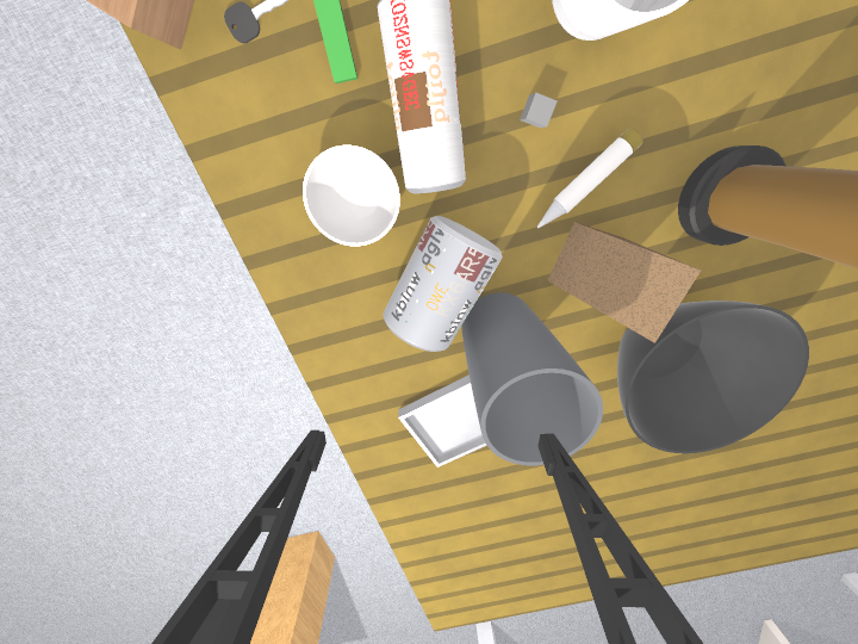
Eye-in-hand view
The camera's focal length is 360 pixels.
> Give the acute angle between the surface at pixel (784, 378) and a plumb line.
approx. 13°
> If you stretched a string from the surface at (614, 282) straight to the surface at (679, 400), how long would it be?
approx. 8 inches
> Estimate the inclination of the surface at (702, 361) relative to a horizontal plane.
approx. 60°
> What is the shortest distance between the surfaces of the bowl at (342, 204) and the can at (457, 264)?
approx. 1 inch
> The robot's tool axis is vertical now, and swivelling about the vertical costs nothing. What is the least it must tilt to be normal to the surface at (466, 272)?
approx. 10°
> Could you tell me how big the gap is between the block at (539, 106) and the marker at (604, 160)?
approx. 2 inches
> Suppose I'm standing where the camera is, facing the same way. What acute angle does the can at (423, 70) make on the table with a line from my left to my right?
approx. 82°
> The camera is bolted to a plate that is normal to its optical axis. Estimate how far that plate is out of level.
approx. 25°
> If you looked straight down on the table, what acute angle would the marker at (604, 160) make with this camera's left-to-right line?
approx. 46°
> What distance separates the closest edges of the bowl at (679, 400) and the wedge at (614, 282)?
approx. 1 inch
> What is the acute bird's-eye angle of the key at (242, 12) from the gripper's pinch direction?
approx. 25°
